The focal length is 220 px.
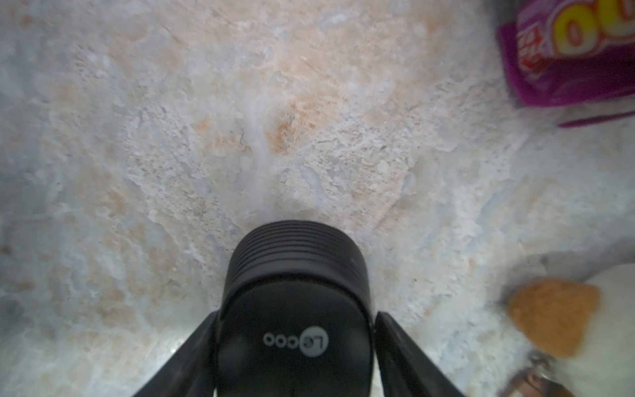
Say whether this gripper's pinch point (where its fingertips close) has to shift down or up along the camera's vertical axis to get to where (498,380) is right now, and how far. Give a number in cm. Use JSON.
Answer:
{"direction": "down", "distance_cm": 3.0}

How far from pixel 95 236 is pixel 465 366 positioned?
0.18m

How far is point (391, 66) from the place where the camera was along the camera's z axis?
9.6 centimetres

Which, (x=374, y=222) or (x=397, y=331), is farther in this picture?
(x=374, y=222)

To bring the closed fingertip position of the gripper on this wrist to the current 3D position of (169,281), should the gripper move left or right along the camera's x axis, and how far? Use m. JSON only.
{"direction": "left", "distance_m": 0.061}

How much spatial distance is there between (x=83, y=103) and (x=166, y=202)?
0.174 ft

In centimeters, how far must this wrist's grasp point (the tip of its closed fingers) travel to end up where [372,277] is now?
3.6

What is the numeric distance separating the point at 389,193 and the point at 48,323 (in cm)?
16.5

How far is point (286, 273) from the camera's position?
0.229 ft

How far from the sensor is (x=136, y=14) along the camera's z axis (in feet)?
0.31

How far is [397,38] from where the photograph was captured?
96 millimetres

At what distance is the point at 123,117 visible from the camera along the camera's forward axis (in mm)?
97

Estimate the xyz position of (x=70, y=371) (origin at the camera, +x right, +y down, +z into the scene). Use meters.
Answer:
(-0.109, 0.075, 0.104)

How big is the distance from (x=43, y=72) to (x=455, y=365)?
0.22 m

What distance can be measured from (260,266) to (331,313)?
26mm

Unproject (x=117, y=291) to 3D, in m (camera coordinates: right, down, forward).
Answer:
(-0.085, 0.039, 0.101)

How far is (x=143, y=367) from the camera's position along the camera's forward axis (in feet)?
0.34

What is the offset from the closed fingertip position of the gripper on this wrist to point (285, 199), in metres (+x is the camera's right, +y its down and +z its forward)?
(-0.009, -0.050, 0.004)

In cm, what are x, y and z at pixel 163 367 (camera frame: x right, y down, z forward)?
(-4.1, 4.7, 6.6)

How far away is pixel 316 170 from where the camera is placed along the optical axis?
99mm

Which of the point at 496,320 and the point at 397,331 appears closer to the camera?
the point at 397,331

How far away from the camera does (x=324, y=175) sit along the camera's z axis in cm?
9.9

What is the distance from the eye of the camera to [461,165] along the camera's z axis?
99 millimetres

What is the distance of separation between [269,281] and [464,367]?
106 mm

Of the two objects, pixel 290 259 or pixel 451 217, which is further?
pixel 451 217
